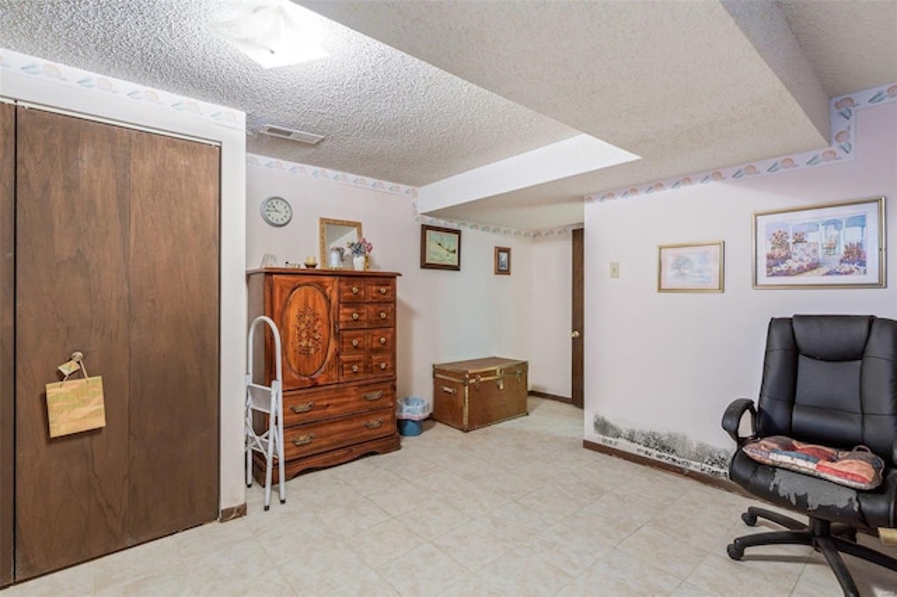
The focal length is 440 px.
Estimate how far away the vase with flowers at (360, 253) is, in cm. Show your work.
Edge pixels: (362, 237), (362, 270)
True size ~ 27.4 cm
Apparent size = 270 - 237 = 33 px
Distance = focal length * true size / apparent size = 440 * 27.4 / 33 = 365.3 cm
